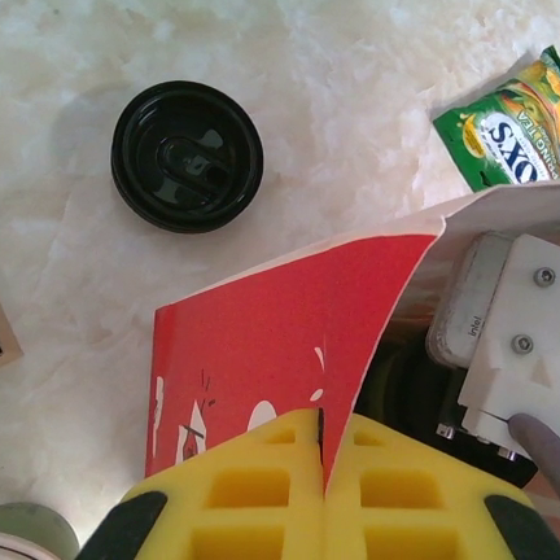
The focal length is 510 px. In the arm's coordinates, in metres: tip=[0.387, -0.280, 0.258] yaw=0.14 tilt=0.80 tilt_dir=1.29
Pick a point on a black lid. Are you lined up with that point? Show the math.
Black lid: pixel (188, 163)
Going straight down, the gripper lands at: (170, 403)
Offset right in the image ≈ -0.004 m
Offset up in the image ≈ 0.144 m
Image right, in the arm's axes = (cos(yaw), sin(yaw)) = (cos(0.14), sin(0.14)) = (0.990, 0.140)
Image up, in the arm's axes = (-sin(yaw), cos(yaw)) = (-0.140, 0.990)
Move = offset right × image right + offset up × image up = -0.004 × (0.990, 0.140) + 0.144 × (-0.140, 0.990) = (-0.024, 0.142) m
New position = tip + move = (0.387, -0.280) + (-0.024, 0.142) = (0.363, -0.138) m
Distance to move = √((-0.024)² + 0.142²) = 0.144 m
Lined up (within 0.02 m)? 0.144 ≥ 0.02, so no
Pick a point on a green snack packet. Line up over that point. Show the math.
Green snack packet: pixel (533, 131)
Going straight down, the gripper lands at: (170, 403)
Offset right in the image ≈ 0.271 m
Offset up in the image ≈ 0.219 m
Image right, in the arm's axes = (cos(yaw), sin(yaw)) = (cos(0.14), sin(0.14)) = (0.990, 0.140)
Image up, in the arm's axes = (-sin(yaw), cos(yaw)) = (-0.140, 0.990)
Move = offset right × image right + offset up × image up = 0.271 × (0.990, 0.140) + 0.219 × (-0.140, 0.990) = (0.238, 0.255) m
New position = tip + move = (0.387, -0.280) + (0.238, 0.255) = (0.625, -0.025) m
Distance to move = √(0.238² + 0.255²) = 0.349 m
Lined up already (within 0.02 m)? 0.349 ≥ 0.02, so no
